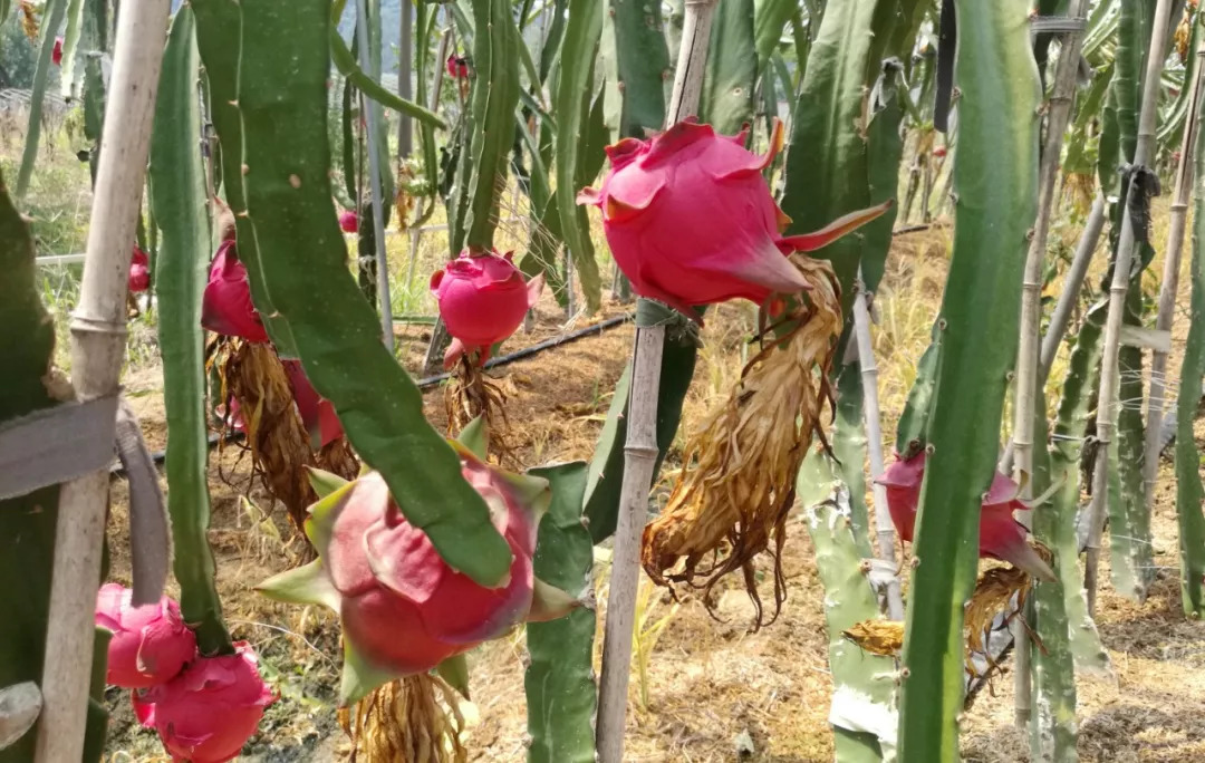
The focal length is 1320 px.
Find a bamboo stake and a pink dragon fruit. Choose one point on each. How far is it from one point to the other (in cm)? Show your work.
Bamboo stake: pixel (875, 443), depth ≈ 99.6 cm
Pink dragon fruit: pixel (703, 220), depth ≈ 56.7 cm
Gap in the image plane ≈ 19.9 cm
Depth gap = 99.6 − 56.7 = 42.9 cm
Straight-line distance = √(gap in the image plane² + depth gap²) = √(19.9² + 42.9²) = 47.3 cm
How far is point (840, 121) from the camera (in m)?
0.66
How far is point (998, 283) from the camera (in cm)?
56.8
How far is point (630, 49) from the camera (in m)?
0.67
